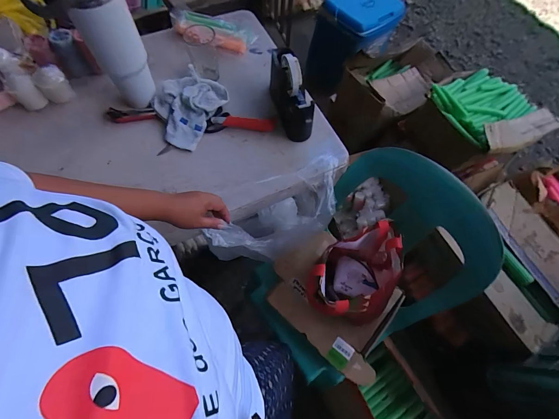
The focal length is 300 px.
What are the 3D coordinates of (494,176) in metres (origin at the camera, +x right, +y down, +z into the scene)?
(0.809, -0.125, 1.134)

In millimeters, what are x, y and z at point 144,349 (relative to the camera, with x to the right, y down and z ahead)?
(-80, 83, 179)

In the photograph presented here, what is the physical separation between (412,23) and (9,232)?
2639 millimetres

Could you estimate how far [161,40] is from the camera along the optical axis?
2.731 feet

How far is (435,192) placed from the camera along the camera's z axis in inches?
26.54

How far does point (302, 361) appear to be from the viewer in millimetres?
805

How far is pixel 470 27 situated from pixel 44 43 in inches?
99.46

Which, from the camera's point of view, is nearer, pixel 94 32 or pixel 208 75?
pixel 94 32

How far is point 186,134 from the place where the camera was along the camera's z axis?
0.691 metres

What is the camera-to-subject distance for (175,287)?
0.225 metres

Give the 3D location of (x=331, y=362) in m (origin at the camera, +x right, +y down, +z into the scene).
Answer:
(0.127, 0.378, 0.744)

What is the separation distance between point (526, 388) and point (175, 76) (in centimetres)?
117.2

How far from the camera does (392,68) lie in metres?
1.433

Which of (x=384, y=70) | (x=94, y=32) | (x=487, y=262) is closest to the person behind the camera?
(x=94, y=32)

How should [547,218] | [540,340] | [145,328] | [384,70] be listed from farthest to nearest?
1. [384,70]
2. [547,218]
3. [540,340]
4. [145,328]

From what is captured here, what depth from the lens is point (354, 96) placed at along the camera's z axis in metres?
1.330

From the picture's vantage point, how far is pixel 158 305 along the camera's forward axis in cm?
20.6

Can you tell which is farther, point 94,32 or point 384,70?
point 384,70

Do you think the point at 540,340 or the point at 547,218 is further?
the point at 547,218

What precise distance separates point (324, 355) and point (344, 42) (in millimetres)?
1520

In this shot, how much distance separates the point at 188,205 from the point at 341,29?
4.683 ft

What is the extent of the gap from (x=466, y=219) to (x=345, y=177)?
0.282 meters

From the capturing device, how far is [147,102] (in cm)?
71.5
